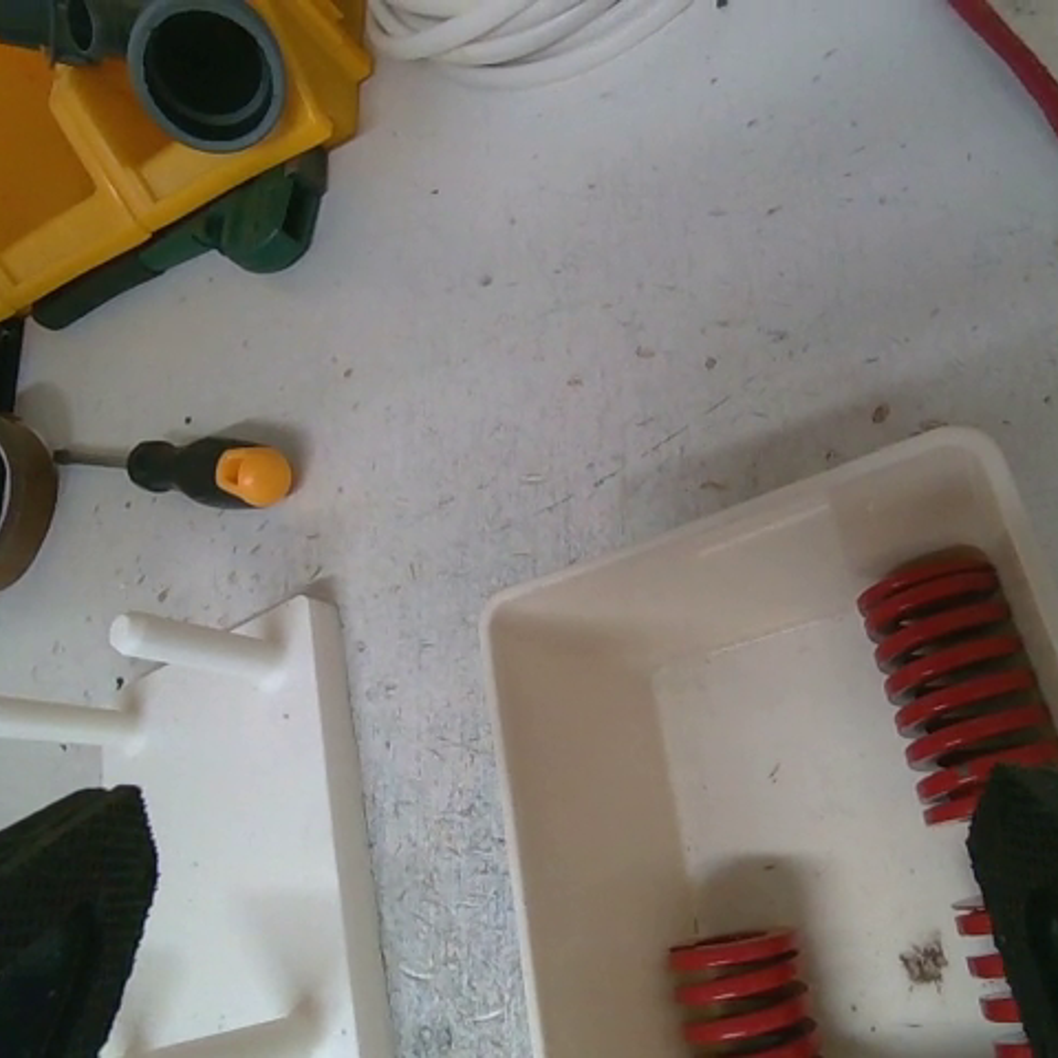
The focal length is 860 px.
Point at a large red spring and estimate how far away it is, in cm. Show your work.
Location: (743, 992)
Edge pixels: (688, 1013), (804, 989)
Span in pixels = sqrt((804 - 688)^2 + (1013 - 989)^2) = 118 px
True span: about 2.6 cm
Depth = focal length * true span / span in pixels = 860 * 2.6 / 118 = 18.9 cm
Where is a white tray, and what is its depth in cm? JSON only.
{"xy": [708, 776], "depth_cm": 22.1}
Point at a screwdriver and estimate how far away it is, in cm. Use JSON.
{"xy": [219, 472], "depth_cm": 32.4}
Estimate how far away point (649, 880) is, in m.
0.20
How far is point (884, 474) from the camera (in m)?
0.16
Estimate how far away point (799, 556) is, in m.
0.18
